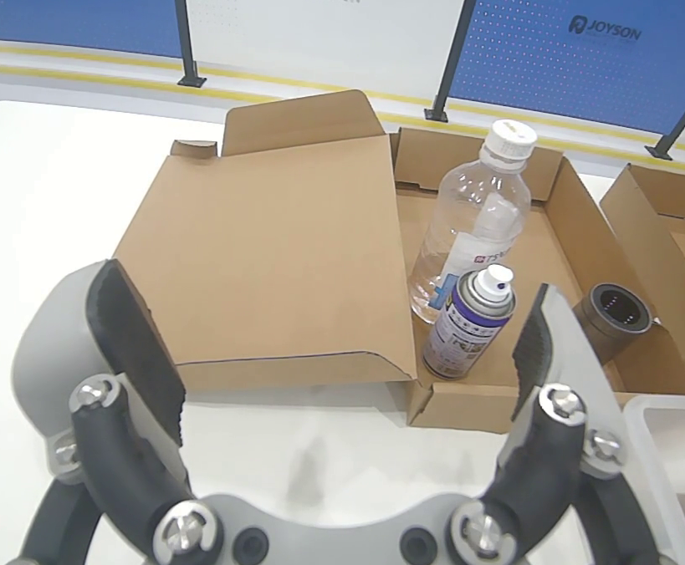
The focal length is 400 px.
Which of these two is further from the camera: the spray can located at (472, 324), the black cylinder located at (614, 311)? -> The black cylinder is deeper.
is the surface at (279, 284) behind the surface at (33, 219) depth-wise
Answer yes or no. -> No.
How far is the surface at (661, 98) from me, looking through this camera, in meters? -> About 2.191 meters from the camera.
Checking: how far is the surface at (324, 467) from my camera right now, in meters? -> Roughly 0.285 meters from the viewpoint.
What's the distance to the surface at (309, 460) from the camera position, in meters? -> Maybe 0.286 meters.
I'm checking: the surface at (194, 191) further than 0.3 meters from the camera? Answer yes or no. -> Yes.
